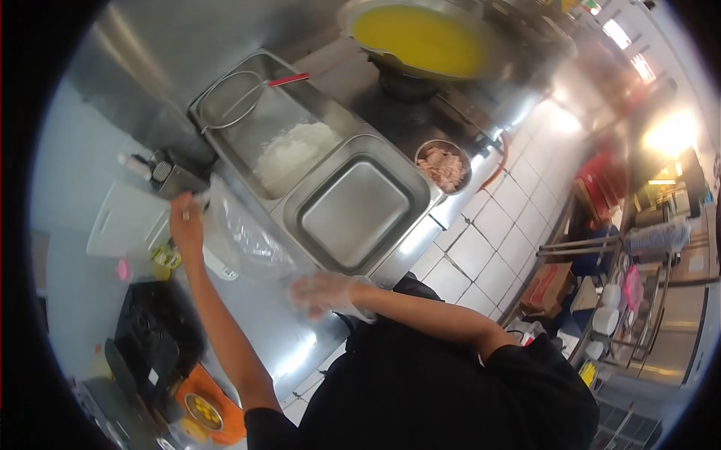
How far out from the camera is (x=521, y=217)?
1.622m

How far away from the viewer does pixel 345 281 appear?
0.382m

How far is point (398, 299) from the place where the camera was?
1.227 ft

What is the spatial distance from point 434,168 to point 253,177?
20.93 inches

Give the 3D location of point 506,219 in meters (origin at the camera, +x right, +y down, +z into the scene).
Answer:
(0.923, -0.034, 1.603)

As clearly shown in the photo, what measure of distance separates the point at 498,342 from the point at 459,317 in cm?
8.7

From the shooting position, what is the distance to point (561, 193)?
5.354 ft

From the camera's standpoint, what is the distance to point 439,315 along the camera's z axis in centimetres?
36.1

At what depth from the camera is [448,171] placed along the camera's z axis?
2.026 feet

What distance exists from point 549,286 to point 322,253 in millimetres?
1505

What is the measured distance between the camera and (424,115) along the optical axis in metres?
0.742

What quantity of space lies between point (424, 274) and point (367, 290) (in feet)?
3.689

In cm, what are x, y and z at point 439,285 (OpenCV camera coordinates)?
(35.1, 40.5, 144.8)

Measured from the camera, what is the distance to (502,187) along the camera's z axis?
5.398 ft

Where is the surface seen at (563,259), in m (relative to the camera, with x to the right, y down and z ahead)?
(1.288, 0.260, 1.294)

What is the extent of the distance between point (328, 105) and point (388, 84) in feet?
0.828

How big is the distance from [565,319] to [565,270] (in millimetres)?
351

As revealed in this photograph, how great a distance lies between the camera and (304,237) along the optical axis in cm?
55.4
